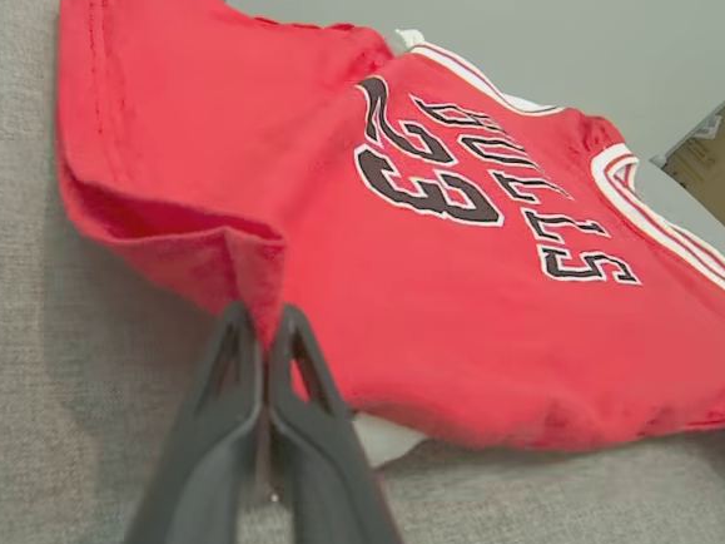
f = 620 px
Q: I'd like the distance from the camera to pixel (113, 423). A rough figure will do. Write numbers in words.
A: one hundred twenty-eight millimetres
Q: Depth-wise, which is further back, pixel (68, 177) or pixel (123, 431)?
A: pixel (68, 177)
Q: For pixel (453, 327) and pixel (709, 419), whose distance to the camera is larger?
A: pixel (709, 419)
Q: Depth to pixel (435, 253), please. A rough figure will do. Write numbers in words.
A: two hundred twenty-nine millimetres
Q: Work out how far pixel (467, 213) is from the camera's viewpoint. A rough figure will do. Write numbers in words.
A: two hundred sixty-four millimetres
